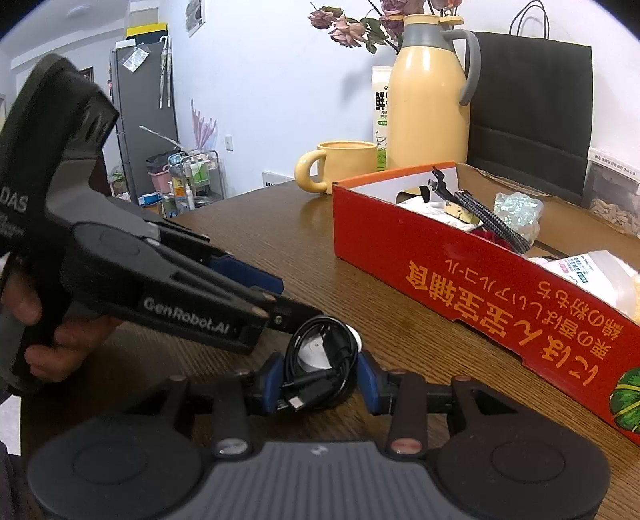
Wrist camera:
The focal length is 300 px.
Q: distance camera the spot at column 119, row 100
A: Maybe 1.717 meters.
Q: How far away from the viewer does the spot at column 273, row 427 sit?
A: The spot at column 273, row 427 sits about 0.143 meters away.
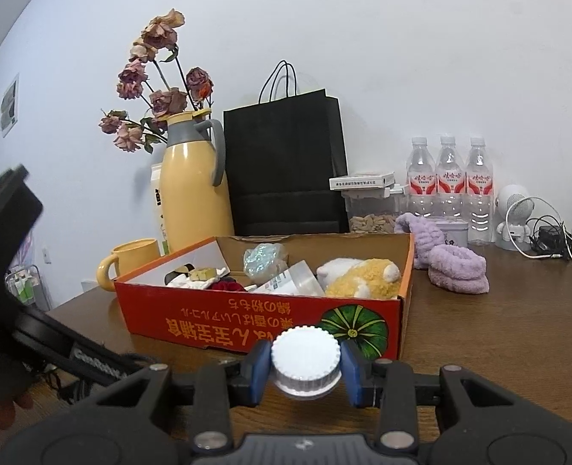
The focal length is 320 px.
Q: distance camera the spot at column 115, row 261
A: Maybe 0.529 meters.
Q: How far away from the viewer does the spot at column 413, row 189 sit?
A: The spot at column 413, row 189 sits about 0.615 meters away.
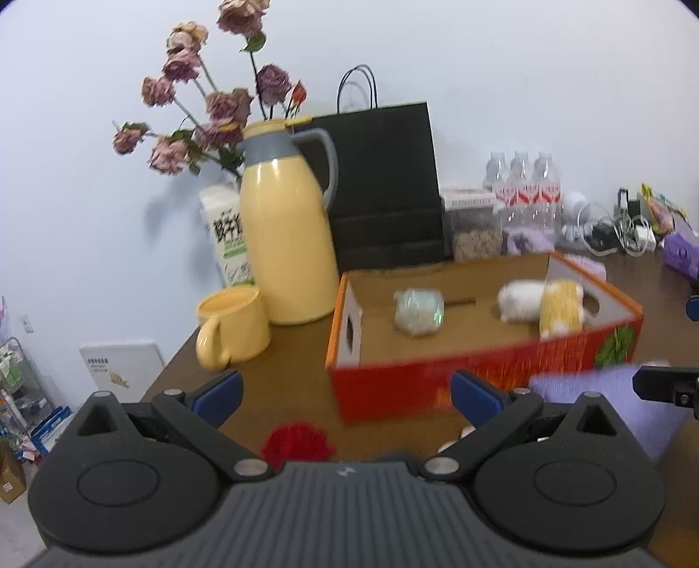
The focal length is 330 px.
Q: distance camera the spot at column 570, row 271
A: Maybe 0.387 meters.
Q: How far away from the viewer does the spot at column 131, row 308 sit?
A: The spot at column 131, row 308 sits about 0.841 meters away.
